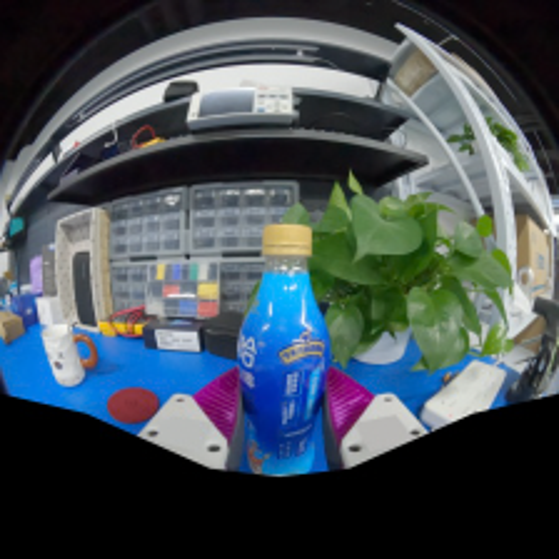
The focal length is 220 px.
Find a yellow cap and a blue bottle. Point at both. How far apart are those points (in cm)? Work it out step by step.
Yellow cap: at (280, 240), depth ≈ 10.3 cm
Blue bottle: at (283, 340), depth ≈ 9.5 cm
Gap in the image plane ≈ 4.6 cm
Depth gap = 10.3 − 9.5 = 0.8 cm
Distance = √(gap in the image plane² + depth gap²) = √(4.6² + 0.8²) = 4.7 cm
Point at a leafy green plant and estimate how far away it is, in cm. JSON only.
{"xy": [388, 265], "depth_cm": 22.5}
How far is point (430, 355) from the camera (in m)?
0.143
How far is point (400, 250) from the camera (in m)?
0.144
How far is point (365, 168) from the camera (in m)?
0.520
